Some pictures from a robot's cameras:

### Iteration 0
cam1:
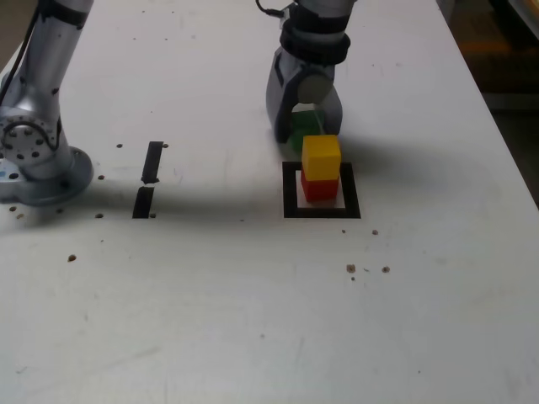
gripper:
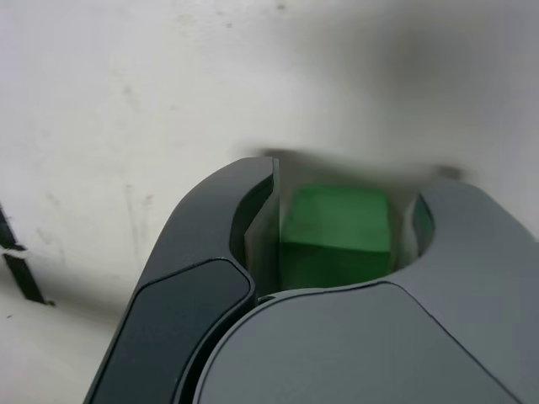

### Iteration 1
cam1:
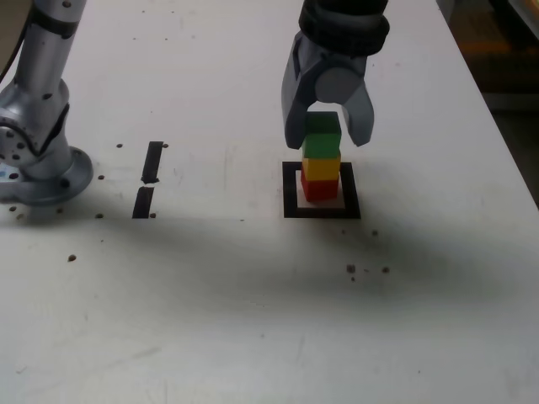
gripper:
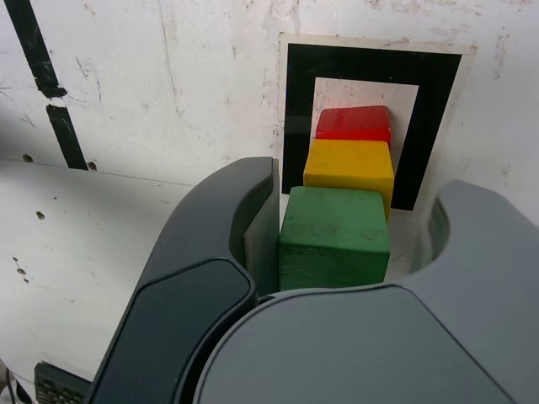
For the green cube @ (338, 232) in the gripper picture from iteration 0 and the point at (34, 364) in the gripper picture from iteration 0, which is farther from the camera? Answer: the point at (34, 364) in the gripper picture from iteration 0
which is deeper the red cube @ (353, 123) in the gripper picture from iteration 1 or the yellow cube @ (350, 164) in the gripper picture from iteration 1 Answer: the red cube
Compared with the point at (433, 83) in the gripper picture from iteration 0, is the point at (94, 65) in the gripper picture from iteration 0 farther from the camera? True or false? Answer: true
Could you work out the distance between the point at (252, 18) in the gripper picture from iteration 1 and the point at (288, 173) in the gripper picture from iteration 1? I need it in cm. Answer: 10.4 centimetres
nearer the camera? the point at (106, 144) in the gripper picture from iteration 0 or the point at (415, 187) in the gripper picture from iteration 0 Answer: the point at (415, 187) in the gripper picture from iteration 0
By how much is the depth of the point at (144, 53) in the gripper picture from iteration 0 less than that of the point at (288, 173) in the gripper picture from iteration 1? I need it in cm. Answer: 11.4 centimetres
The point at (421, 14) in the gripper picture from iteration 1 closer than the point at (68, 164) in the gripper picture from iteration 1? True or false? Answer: true
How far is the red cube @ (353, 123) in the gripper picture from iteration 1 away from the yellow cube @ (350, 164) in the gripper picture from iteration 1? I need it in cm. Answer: 4.3 centimetres
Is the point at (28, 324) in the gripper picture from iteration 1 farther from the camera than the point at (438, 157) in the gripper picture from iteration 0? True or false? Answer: true
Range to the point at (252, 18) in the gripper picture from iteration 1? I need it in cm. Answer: 19.0 centimetres
